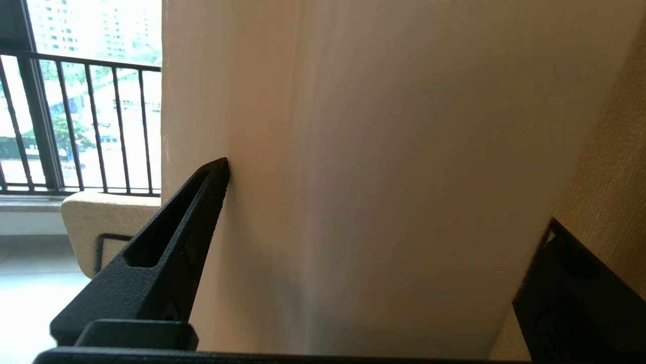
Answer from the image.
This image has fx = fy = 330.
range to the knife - not in this picture
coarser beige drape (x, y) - (605,151)
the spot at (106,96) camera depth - 1.73 meters
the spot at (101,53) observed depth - 1.65 meters
